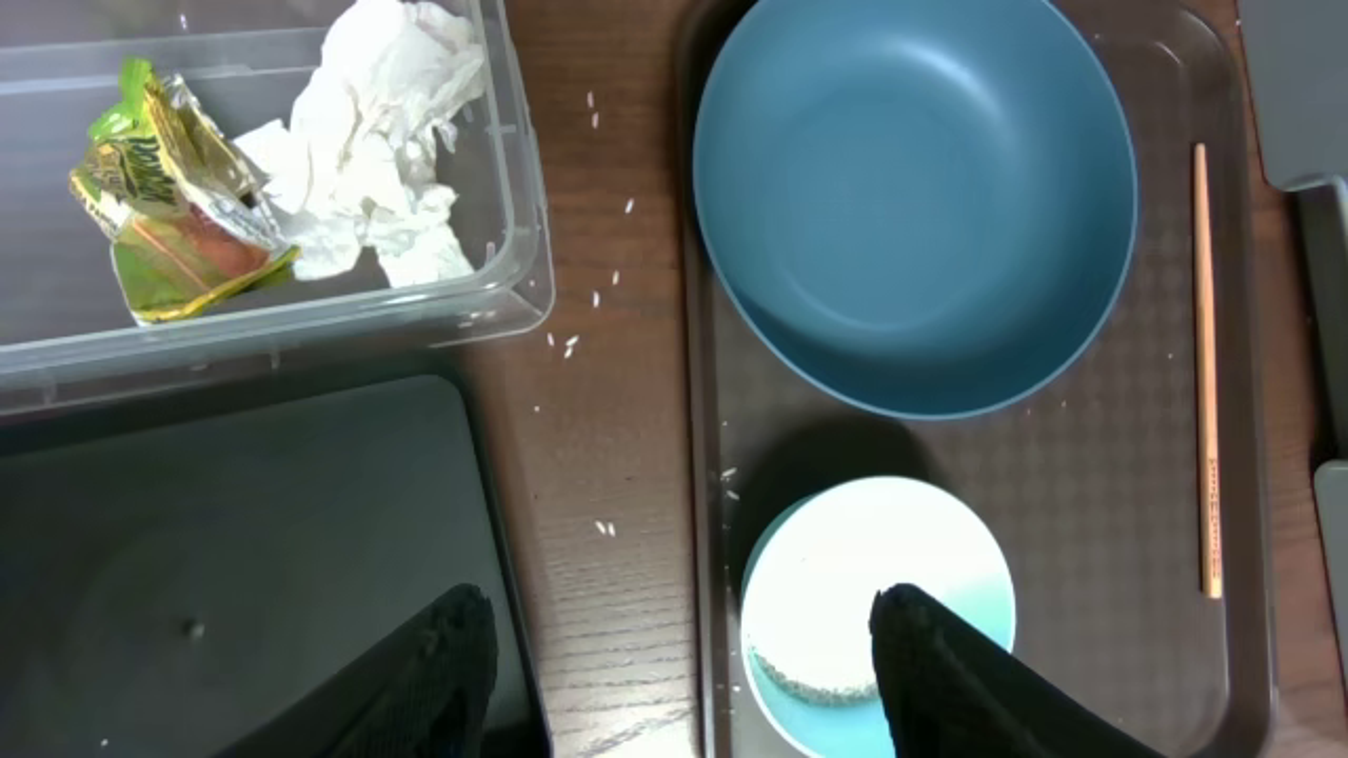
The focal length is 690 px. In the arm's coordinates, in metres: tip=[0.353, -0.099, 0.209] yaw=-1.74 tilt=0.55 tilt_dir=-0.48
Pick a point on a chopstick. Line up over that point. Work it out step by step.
Chopstick: at (1205, 314)
Where the gripper would land: (587, 482)
Error right in the picture ≈ 0.324 m
Error up in the picture ≈ 0.087 m
Picture right, in the arm's axes = (cos(yaw), sin(yaw)) = (cos(-1.74), sin(-1.74)) = (-0.168, -0.986)
Picture up, in the arm's axes = (-sin(yaw), cos(yaw)) = (0.986, -0.168)
Move = error right × picture right + error up × picture up = 0.324 × (-0.168, -0.986) + 0.087 × (0.986, -0.168) = (0.031, -0.334) m
Goal = tip + move = (0.353, -0.099) + (0.031, -0.334) = (0.384, -0.433) m
Distance to move = √(0.031² + (-0.334)²) = 0.335 m
Lined up before the move (within 0.02 m)? 0.335 ≥ 0.02, so no
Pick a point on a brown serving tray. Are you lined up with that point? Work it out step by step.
Brown serving tray: at (1068, 466)
Where the gripper would land: (587, 482)
Error right in the picture ≈ 0.242 m
Error up in the picture ≈ 0.007 m
Picture right, in the arm's axes = (cos(yaw), sin(yaw)) = (cos(-1.74), sin(-1.74)) = (-0.168, -0.986)
Picture up, in the arm's axes = (-sin(yaw), cos(yaw)) = (0.986, -0.168)
Move = error right × picture right + error up × picture up = 0.242 × (-0.168, -0.986) + 0.007 × (0.986, -0.168) = (-0.034, -0.240) m
Goal = tip + move = (0.353, -0.099) + (-0.034, -0.240) = (0.319, -0.339) m
Distance to move = √((-0.034)² + (-0.240)²) = 0.242 m
Lined up (within 0.02 m)? 0.242 ≥ 0.02, so no
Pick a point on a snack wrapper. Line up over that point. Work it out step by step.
Snack wrapper: at (161, 177)
Where the gripper would land: (587, 482)
Error right in the picture ≈ -0.165 m
Error up in the picture ≈ 0.118 m
Picture right, in the arm's axes = (cos(yaw), sin(yaw)) = (cos(-1.74), sin(-1.74)) = (-0.168, -0.986)
Picture up, in the arm's axes = (-sin(yaw), cos(yaw)) = (0.986, -0.168)
Move = error right × picture right + error up × picture up = -0.165 × (-0.168, -0.986) + 0.118 × (0.986, -0.168) = (0.144, 0.143) m
Goal = tip + move = (0.353, -0.099) + (0.144, 0.143) = (0.497, 0.044) m
Distance to move = √(0.144² + 0.143²) = 0.203 m
Lined up before the move (within 0.02 m)? 0.203 ≥ 0.02, so no
